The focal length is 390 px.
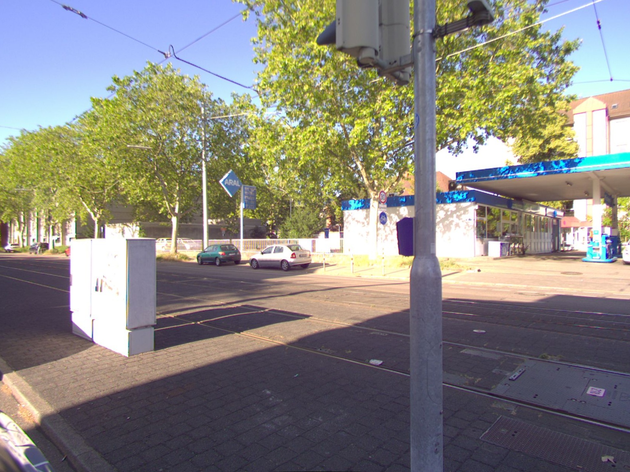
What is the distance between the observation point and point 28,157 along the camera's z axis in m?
43.0

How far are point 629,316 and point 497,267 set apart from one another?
40.2ft

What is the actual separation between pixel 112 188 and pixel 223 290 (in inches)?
1301

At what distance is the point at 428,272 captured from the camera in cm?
1769

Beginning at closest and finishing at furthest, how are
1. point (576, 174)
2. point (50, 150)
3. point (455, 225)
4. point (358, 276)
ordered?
point (358, 276) → point (576, 174) → point (455, 225) → point (50, 150)

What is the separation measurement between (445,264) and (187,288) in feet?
39.7

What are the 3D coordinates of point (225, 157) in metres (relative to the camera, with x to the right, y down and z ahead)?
(-7.87, -6.72, 34.70)

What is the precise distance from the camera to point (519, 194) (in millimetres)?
29301

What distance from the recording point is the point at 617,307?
786 centimetres

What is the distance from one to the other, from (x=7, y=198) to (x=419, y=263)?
6433 cm

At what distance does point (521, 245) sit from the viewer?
26.5 metres

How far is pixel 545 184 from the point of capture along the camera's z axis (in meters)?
23.9

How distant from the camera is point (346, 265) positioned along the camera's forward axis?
2196 centimetres

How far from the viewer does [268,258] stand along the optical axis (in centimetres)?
2229

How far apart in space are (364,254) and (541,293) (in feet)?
40.7

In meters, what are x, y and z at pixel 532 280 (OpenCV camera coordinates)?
(8.08, 1.59, 14.45)

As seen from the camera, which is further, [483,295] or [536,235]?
[536,235]

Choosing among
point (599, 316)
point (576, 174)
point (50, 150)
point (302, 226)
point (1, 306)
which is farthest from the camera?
point (50, 150)

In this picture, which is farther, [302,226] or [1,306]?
[302,226]

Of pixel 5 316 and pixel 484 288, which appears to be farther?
pixel 484 288

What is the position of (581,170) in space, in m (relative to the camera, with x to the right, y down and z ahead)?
(12.98, -3.09, 18.91)

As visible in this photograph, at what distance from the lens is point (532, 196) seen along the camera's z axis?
2990 cm

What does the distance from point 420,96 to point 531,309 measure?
23.4 feet
